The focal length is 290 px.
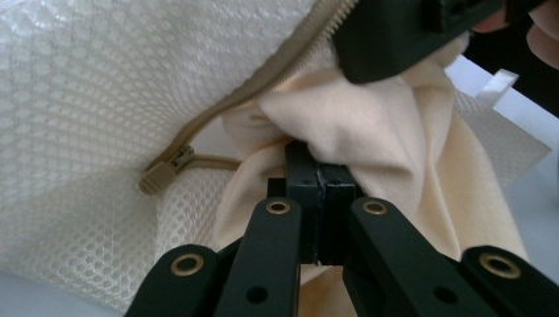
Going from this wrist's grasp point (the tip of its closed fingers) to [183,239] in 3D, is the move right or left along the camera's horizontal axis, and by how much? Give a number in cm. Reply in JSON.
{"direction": "left", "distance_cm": 5.4}

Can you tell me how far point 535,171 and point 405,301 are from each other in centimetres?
29.4

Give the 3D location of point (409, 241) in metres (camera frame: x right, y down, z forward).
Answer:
(0.028, 0.018, 0.062)

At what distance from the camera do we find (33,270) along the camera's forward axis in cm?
11.8

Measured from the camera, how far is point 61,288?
4.68 inches

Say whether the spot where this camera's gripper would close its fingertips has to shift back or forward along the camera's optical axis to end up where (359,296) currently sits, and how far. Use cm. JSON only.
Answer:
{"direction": "back", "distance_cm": 4.2}

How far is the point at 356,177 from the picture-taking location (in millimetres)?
93

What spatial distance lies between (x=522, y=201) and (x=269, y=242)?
0.263 metres

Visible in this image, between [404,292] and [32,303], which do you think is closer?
[404,292]

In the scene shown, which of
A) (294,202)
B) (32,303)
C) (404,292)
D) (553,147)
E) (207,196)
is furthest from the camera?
(553,147)

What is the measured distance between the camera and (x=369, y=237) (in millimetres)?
63

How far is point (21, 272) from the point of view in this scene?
11.7 cm

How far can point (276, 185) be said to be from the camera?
97mm

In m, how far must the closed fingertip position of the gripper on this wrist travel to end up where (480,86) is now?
0.280

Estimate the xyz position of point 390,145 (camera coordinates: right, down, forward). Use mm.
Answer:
(36, -4, 92)

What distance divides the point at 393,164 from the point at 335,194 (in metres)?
0.024

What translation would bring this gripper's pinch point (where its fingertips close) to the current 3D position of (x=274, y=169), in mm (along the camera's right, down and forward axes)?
(-12, 2, 1)

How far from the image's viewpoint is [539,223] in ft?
0.736

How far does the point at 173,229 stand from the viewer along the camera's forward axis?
139 mm

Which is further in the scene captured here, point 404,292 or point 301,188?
point 301,188

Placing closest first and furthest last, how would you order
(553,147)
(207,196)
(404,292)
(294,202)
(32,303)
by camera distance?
(404,292)
(294,202)
(32,303)
(207,196)
(553,147)

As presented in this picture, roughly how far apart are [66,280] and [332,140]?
12.5 centimetres

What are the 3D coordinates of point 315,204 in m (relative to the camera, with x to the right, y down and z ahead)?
(0.010, 0.013, 0.083)

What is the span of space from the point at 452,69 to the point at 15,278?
0.367 m

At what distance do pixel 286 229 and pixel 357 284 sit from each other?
0.082 ft

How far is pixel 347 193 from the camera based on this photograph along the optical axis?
8.4cm
